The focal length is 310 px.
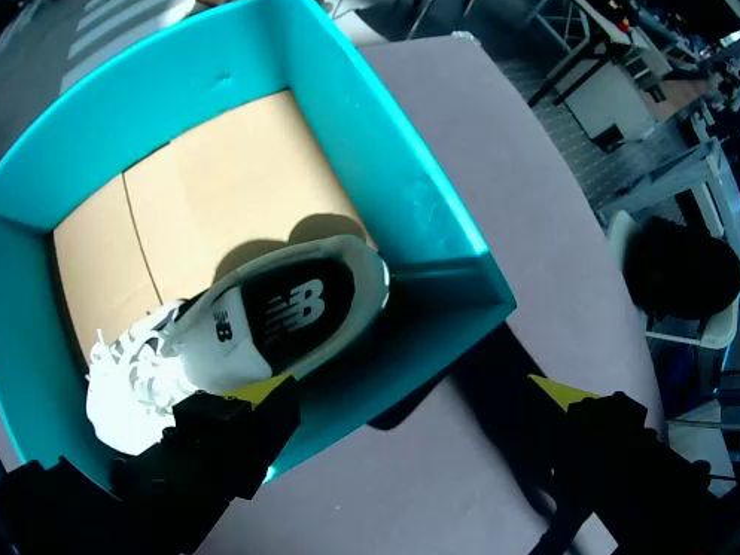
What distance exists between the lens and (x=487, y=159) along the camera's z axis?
1.127ft

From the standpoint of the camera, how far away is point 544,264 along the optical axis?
0.33 m

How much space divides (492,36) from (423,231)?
2.14 metres

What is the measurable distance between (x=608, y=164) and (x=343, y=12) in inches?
75.06

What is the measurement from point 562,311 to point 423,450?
23.0 cm

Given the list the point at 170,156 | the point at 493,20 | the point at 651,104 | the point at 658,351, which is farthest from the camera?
the point at 493,20

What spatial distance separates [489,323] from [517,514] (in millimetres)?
317

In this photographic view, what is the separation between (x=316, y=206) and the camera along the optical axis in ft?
0.94

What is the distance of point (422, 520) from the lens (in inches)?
10.19

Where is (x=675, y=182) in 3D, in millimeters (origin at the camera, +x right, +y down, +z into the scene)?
(1251, -393, 789)

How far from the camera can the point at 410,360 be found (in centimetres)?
17.8

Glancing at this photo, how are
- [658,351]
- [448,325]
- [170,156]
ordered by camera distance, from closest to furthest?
1. [448,325]
2. [170,156]
3. [658,351]

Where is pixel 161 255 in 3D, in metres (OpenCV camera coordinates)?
(-0.200, -0.019, 0.251)

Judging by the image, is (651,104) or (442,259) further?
(651,104)

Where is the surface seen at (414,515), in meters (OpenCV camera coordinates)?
(0.037, 0.252, 0.259)

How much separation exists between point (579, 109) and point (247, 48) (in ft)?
6.74

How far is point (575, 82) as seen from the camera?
1.28 meters

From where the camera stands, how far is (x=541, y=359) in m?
0.31

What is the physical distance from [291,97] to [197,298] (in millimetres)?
228

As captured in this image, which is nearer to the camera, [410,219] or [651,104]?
[410,219]

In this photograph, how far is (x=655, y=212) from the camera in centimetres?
156.4

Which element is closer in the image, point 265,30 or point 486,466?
point 265,30

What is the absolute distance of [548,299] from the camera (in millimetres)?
327
